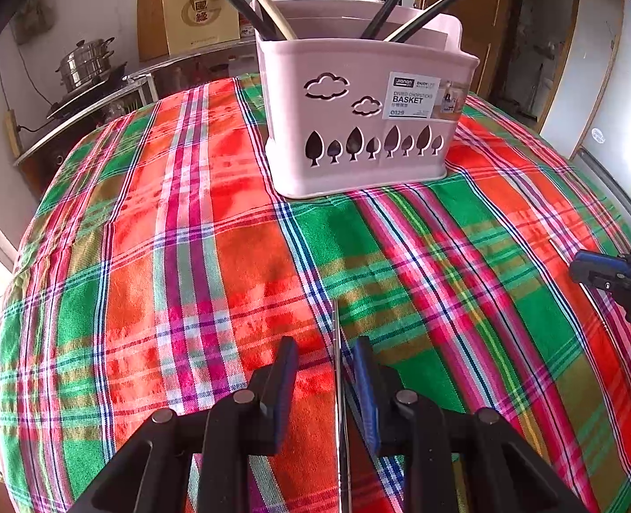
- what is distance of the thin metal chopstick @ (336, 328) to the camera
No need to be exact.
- Maybe 13cm.
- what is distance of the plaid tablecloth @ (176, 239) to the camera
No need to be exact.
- Maybe 16cm.
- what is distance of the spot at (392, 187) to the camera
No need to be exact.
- Maybe 20cm.
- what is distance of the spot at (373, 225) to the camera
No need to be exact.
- Maybe 17cm.
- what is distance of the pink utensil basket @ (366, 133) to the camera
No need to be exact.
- Maybe 17cm.
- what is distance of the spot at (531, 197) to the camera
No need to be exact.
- Maybe 20cm.
